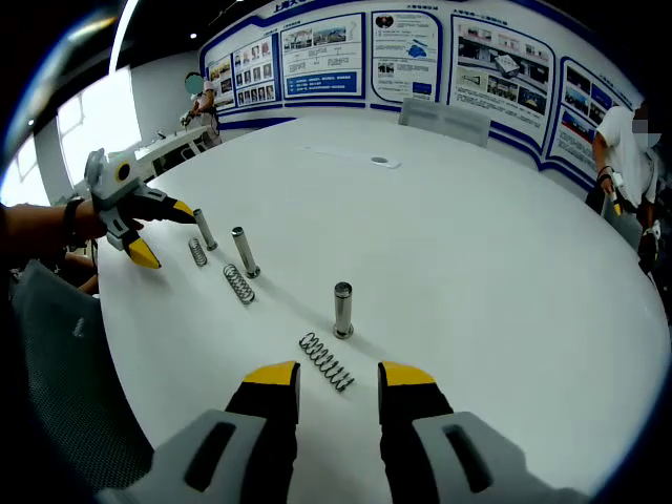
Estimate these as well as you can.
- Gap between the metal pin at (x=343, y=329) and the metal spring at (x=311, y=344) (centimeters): 1.3
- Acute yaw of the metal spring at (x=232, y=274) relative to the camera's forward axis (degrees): 43
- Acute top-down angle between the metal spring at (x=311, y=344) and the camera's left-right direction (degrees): 52
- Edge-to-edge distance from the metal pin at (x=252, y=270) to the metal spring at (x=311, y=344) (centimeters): 8.8
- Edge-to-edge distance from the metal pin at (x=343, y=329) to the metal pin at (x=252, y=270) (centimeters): 10.3
